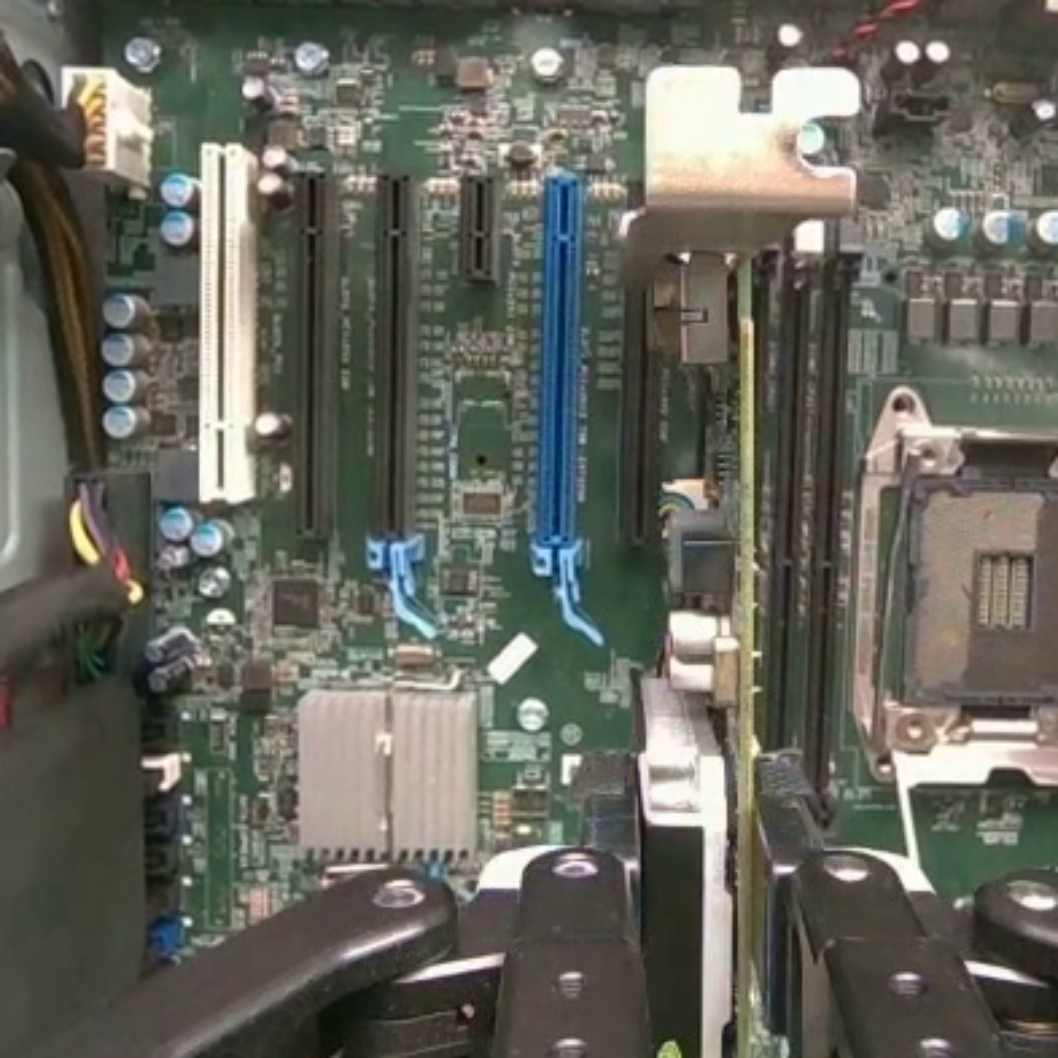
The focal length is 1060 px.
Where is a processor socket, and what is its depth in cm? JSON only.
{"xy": [994, 588], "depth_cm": 27.6}
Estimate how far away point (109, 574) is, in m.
0.219
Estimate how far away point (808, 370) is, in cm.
27.0
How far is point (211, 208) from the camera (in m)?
0.253
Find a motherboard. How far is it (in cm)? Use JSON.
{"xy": [456, 534], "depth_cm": 27.3}
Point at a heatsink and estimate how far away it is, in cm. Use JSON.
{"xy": [383, 768], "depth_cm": 26.8}
